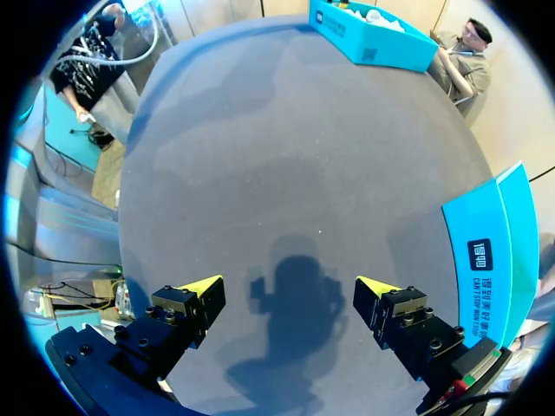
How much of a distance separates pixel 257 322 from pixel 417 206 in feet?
1.050

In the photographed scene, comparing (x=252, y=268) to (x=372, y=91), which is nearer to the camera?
(x=252, y=268)

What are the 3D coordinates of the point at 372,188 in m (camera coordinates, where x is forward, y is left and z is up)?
(0.268, -0.132, 0.039)

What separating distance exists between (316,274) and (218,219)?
0.540ft

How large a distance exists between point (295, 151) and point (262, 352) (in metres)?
0.325

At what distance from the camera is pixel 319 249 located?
0.251m

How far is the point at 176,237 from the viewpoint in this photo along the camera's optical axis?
0.259m

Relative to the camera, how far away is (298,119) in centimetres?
29.9

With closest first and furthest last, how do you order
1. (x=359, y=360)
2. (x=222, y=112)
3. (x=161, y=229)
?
1. (x=359, y=360)
2. (x=161, y=229)
3. (x=222, y=112)

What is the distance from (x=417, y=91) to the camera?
0.324 metres

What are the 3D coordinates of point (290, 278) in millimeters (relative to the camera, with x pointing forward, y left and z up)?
(244, -2, -91)

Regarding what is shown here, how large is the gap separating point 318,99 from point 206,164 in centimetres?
24.8

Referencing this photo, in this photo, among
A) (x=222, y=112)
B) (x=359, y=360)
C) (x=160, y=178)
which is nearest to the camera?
(x=359, y=360)

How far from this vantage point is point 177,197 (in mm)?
274

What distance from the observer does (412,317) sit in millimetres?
59

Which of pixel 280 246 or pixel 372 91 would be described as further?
pixel 372 91

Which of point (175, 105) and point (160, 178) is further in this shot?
point (175, 105)

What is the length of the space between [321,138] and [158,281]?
379 millimetres

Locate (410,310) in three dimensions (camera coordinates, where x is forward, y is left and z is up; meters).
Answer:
(0.065, -0.059, -0.047)

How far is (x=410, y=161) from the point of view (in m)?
0.278

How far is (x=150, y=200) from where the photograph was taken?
0.275m

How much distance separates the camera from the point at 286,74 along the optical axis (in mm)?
331

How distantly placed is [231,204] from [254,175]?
5.7 centimetres
